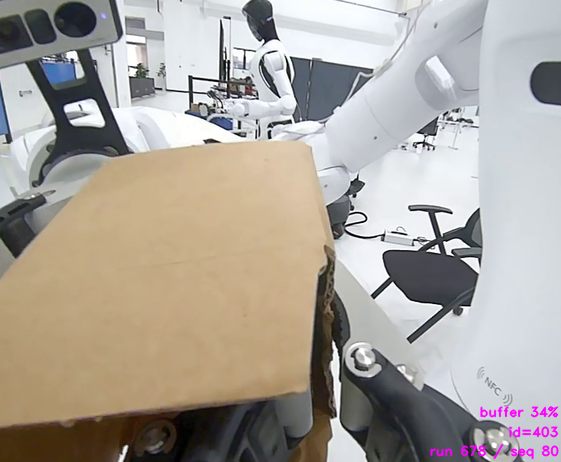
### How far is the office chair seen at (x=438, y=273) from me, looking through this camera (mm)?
Approx. 1489 mm

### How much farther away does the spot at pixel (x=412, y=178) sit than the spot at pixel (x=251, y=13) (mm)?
Approx. 2559 mm

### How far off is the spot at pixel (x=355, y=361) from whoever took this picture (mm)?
Approx. 82 mm

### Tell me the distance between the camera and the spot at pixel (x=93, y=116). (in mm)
Approx. 247 mm

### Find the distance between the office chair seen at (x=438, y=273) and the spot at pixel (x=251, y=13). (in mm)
Approx. 2024 mm

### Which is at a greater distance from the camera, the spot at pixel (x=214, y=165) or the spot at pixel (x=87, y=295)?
The spot at pixel (x=214, y=165)

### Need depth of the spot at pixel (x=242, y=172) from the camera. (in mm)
Approx. 121 mm

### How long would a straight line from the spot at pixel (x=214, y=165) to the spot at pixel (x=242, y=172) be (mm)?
Approx. 14 mm

